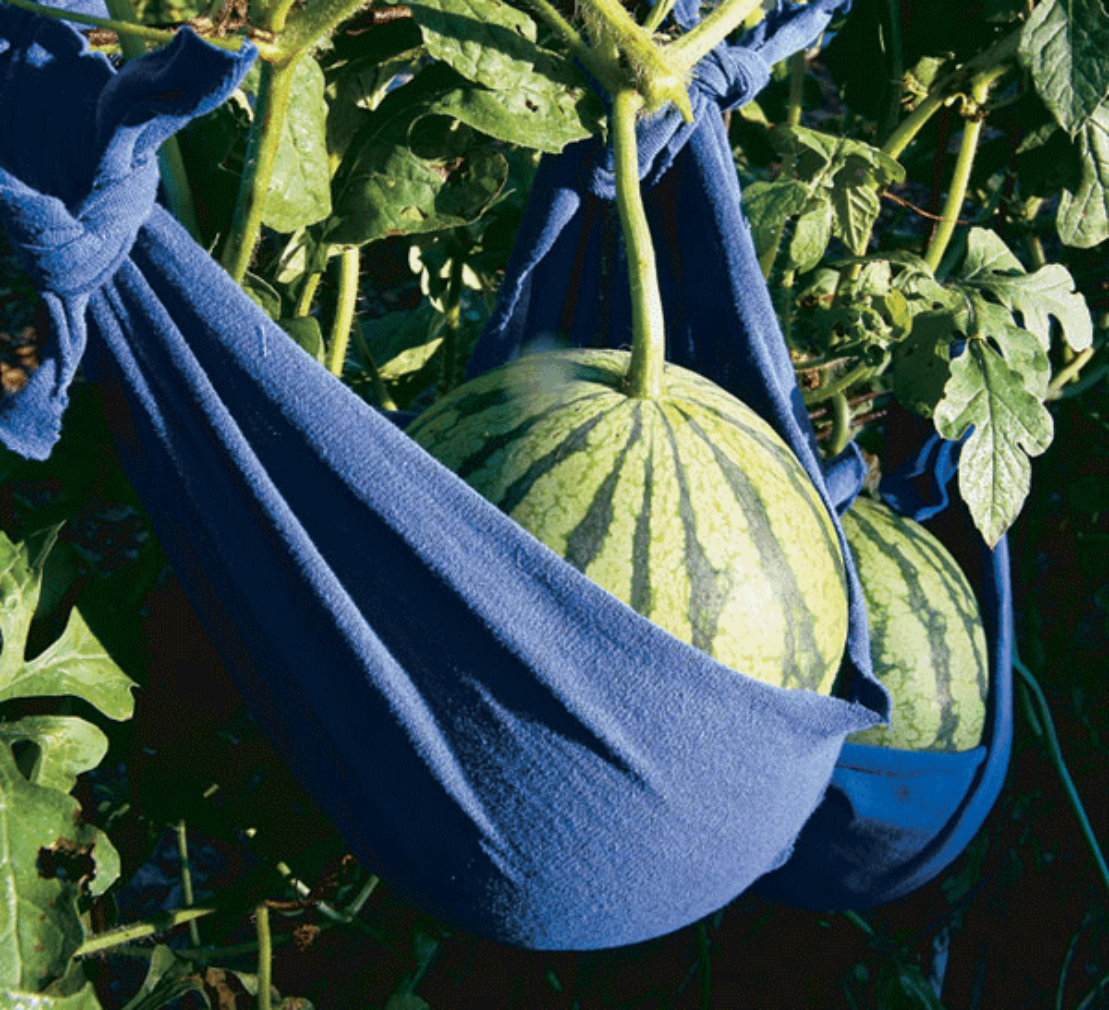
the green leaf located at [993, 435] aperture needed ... 5 centimeters.
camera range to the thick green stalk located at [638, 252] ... 71 centimeters.
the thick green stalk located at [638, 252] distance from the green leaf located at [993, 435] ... 20 centimeters.
